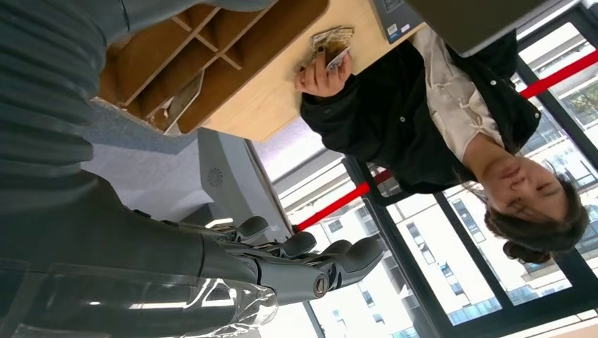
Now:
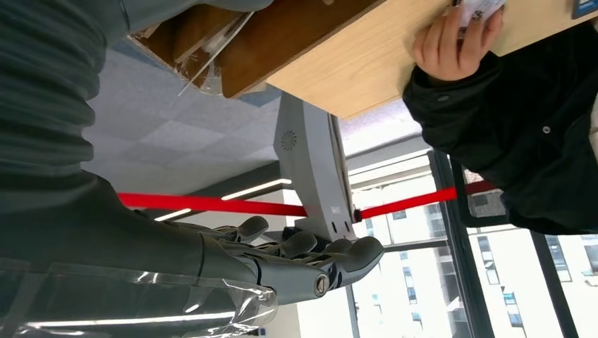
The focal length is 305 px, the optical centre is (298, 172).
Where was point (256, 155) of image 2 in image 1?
[184, 203]
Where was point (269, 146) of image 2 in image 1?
[195, 190]
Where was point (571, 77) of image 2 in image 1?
[406, 81]
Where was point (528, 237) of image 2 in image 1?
[441, 212]
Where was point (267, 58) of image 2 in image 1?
[207, 105]
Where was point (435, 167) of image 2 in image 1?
[350, 171]
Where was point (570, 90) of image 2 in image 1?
[408, 90]
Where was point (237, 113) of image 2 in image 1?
[156, 165]
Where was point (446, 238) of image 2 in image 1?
[378, 233]
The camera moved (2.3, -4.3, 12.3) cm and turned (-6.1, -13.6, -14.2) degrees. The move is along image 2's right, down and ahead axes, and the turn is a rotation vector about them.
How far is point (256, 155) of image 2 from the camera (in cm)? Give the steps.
In image 1: (184, 203)
Lens distortion: small
Corrected for the turn = (184, 203) rotated by (6.1, 13.6, 14.2) degrees = (261, 151)
Shift in x = 261 - 256 = 5 px, too small to triangulate
Depth: about 299.9 cm
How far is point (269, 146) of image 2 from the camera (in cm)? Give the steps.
In image 1: (195, 190)
Lens distortion: small
Corrected for the turn = (195, 190) rotated by (6.1, 13.6, 14.2) degrees = (273, 142)
Shift in x = 273 - 269 = 4 px, too small to triangulate
Depth: about 280.8 cm
